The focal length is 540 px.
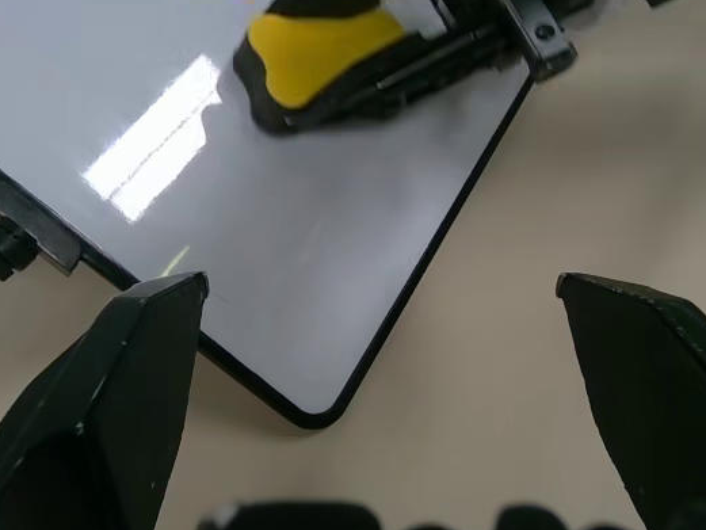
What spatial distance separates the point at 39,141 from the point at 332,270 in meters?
0.107

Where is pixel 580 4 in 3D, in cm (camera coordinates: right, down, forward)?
(7.6, -8.7, 17.6)

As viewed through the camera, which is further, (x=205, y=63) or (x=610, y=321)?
(x=205, y=63)

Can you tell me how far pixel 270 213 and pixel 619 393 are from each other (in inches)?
5.43

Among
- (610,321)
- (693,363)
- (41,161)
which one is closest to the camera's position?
(693,363)

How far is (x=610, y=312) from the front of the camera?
89 millimetres

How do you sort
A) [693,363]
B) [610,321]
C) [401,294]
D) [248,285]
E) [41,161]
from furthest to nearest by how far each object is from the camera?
[401,294], [248,285], [41,161], [610,321], [693,363]

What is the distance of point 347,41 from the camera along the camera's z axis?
20.4cm

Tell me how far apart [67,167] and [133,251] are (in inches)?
1.31

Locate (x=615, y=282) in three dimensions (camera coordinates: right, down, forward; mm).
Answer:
(47, 3, 97)

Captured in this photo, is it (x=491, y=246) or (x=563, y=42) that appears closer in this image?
(x=563, y=42)

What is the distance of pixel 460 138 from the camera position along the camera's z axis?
251mm

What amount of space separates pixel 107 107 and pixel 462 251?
0.494 feet

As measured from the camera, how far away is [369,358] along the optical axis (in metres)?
0.204

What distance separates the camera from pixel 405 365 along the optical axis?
0.680 feet

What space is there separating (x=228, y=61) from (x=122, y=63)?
38 mm

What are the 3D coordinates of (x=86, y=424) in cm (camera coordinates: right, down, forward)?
(-3.0, 1.8, 5.9)

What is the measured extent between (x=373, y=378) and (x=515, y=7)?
137mm

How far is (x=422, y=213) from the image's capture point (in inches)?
9.11

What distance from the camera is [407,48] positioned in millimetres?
186

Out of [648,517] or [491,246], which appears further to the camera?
[491,246]

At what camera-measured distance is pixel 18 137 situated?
159mm

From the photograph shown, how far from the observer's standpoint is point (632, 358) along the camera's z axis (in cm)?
8.2
